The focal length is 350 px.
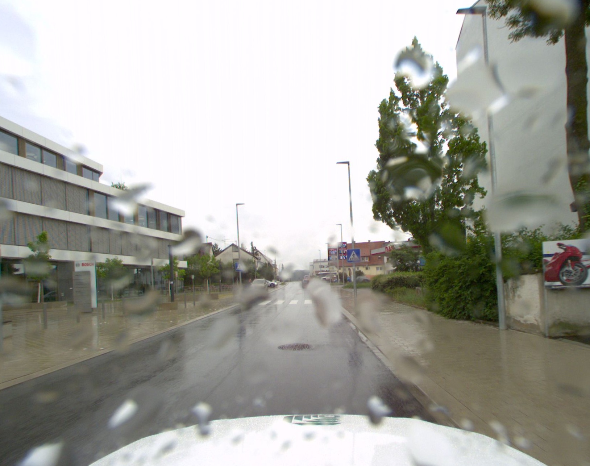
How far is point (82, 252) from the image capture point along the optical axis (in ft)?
131

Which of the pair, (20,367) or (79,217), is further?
(79,217)

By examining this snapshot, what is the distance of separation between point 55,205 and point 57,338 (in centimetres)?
3373

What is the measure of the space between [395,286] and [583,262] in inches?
739

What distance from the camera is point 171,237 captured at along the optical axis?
56.1 m

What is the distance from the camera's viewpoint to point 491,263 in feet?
32.0

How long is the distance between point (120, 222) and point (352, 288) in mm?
30607

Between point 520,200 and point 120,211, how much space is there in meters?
44.5

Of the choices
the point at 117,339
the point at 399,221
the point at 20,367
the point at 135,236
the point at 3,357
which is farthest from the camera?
the point at 135,236

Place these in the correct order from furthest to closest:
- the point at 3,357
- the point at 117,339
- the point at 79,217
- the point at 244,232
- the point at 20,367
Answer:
the point at 79,217 > the point at 244,232 > the point at 117,339 > the point at 3,357 > the point at 20,367

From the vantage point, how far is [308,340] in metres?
8.63

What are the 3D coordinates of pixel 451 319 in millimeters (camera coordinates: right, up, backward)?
(4938, -2679, -10606)

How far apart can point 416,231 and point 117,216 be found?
130 feet

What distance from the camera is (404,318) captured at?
1163 cm

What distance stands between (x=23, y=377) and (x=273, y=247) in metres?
24.5

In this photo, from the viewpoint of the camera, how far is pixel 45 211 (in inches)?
1446

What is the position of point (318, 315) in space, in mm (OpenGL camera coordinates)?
(1358, -4519, -19039)

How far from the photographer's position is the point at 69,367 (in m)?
6.39

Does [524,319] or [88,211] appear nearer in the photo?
[524,319]

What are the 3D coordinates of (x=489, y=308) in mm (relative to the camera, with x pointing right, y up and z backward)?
(5160, -1977, -8933)

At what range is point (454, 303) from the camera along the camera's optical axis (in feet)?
35.6

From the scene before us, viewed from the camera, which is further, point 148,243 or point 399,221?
point 148,243

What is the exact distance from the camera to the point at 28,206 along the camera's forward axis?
35088 mm
